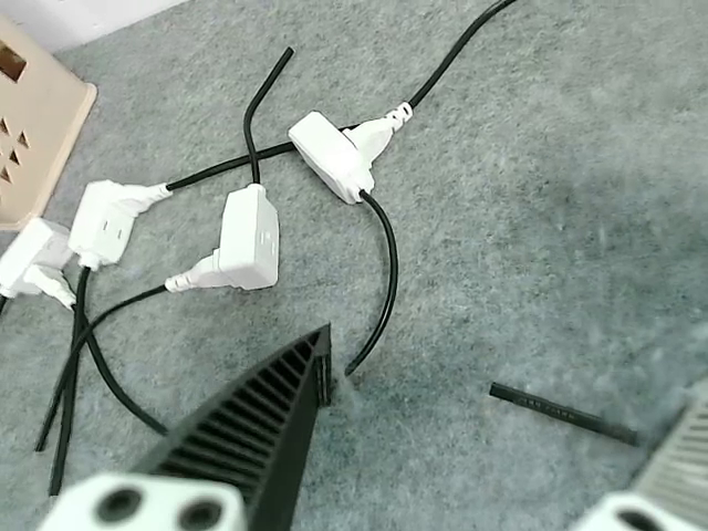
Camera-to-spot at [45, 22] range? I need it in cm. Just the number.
45.9
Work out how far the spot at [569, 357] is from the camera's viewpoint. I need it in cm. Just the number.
18.9
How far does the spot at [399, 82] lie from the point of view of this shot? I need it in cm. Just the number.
28.6
